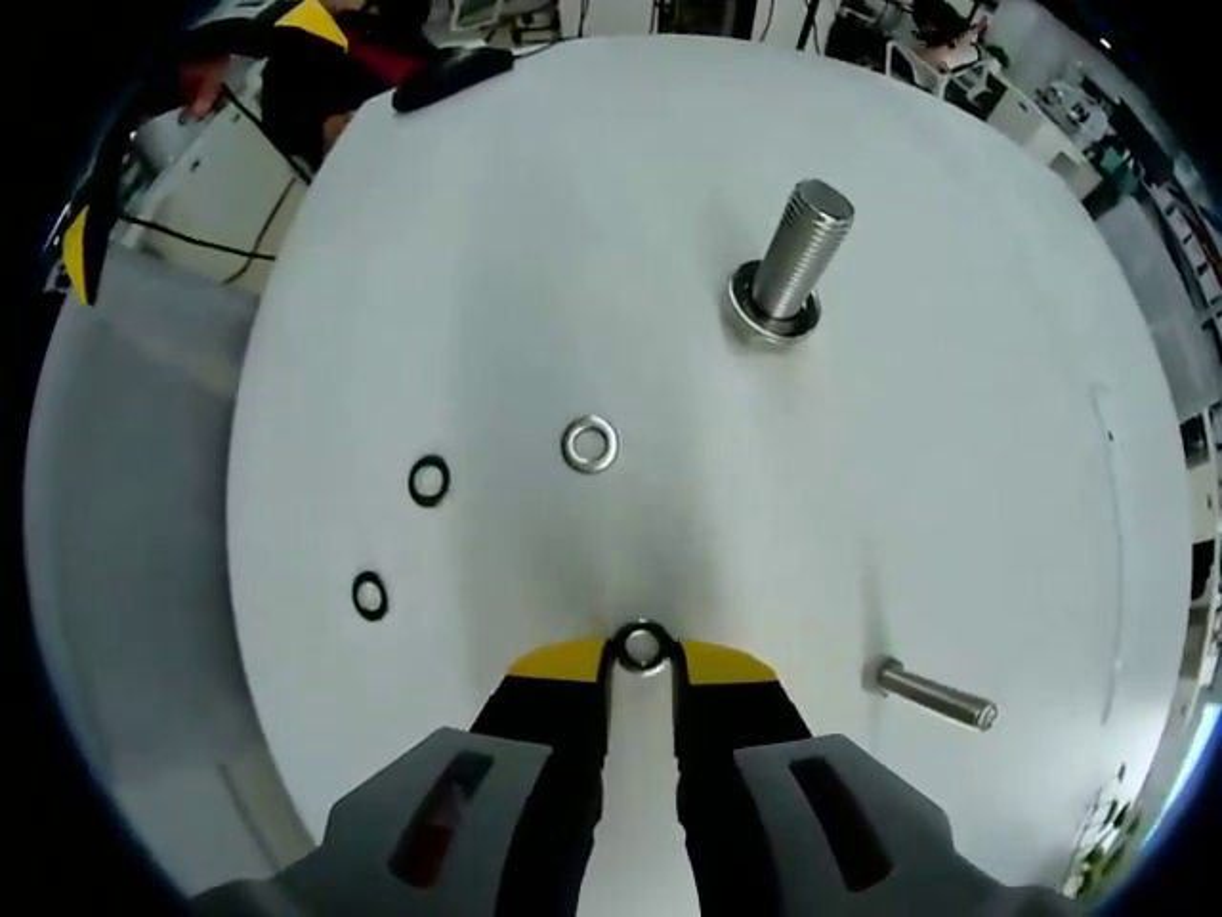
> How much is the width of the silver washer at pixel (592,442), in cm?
Something like 1.9 cm.
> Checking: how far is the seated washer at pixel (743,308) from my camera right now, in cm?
It's 13.0 cm away.
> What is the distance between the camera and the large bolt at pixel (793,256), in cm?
It's roughly 10.1 cm from the lens.
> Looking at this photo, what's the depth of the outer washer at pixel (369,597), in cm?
The depth is 12.6 cm.
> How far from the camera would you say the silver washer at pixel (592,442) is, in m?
Somewhere near 0.138 m.
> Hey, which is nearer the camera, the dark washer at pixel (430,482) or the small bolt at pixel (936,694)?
The small bolt is nearer the lens.
